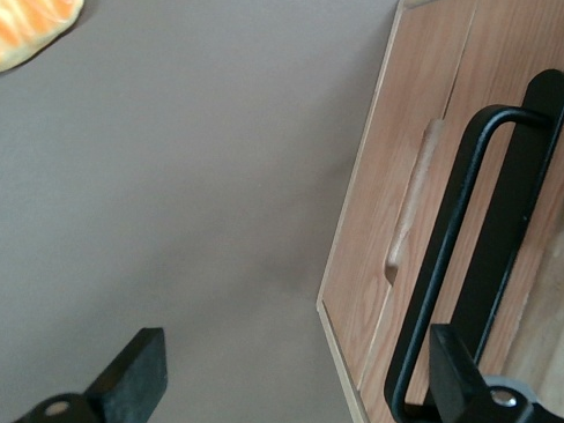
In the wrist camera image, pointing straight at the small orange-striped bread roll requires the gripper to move up.
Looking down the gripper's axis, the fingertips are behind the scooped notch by 15.5 centimetres.
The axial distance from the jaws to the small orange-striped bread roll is 21.1 centimetres.
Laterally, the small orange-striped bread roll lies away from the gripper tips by 23.2 centimetres left.
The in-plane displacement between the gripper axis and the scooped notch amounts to 7.4 centimetres right and 0.8 centimetres up.
